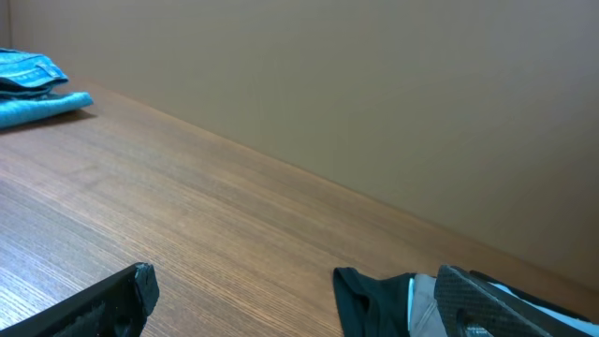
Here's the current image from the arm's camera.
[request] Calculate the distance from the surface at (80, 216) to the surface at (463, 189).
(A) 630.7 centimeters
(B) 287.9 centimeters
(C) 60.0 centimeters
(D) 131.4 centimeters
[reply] (C) 60.0 centimeters
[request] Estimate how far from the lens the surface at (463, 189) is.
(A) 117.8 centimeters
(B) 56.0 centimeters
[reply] (B) 56.0 centimeters
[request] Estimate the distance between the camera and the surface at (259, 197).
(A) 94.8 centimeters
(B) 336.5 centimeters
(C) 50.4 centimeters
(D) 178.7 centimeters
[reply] (C) 50.4 centimeters
